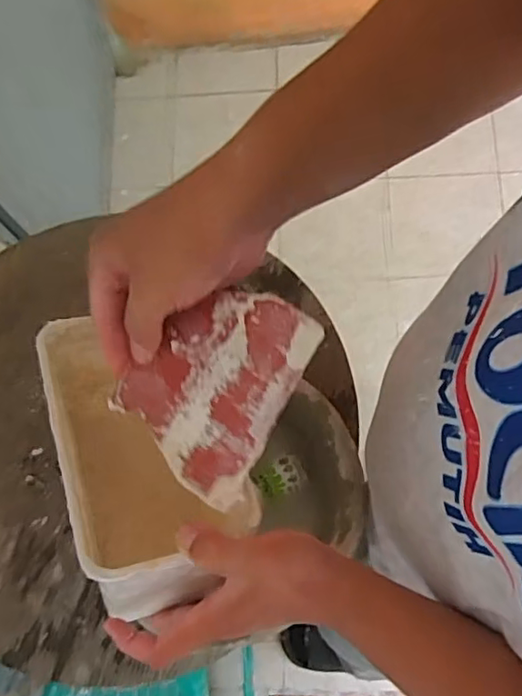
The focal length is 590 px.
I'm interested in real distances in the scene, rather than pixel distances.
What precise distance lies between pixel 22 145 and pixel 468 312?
169.8 centimetres

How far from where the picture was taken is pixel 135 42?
185.9 cm

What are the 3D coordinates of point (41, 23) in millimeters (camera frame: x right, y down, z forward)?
(-588, -865, 1740)

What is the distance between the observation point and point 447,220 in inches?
63.36

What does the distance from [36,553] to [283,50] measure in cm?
169.3

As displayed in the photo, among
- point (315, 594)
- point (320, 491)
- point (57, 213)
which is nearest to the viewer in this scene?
point (315, 594)

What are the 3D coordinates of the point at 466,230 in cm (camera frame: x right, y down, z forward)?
(56.1, -31.5, 162.9)

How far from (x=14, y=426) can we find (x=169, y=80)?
144.9 cm

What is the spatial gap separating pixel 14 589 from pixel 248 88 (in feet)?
5.218

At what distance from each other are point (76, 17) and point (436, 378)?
5.928 ft

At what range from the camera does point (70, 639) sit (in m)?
0.662

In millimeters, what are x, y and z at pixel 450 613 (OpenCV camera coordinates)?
(122, 172, 359)

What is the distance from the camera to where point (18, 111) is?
68.58 inches

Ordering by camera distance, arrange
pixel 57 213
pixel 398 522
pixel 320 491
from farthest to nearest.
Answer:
pixel 57 213, pixel 320 491, pixel 398 522

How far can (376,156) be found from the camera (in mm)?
355

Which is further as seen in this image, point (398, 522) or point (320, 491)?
point (320, 491)

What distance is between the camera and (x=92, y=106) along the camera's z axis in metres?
1.855

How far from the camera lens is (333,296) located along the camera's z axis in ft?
5.284

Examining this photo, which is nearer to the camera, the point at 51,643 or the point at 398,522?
the point at 398,522

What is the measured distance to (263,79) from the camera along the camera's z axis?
1.878 meters

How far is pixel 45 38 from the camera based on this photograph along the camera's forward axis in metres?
1.758

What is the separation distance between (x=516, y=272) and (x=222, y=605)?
259 millimetres

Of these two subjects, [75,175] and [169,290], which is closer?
[169,290]
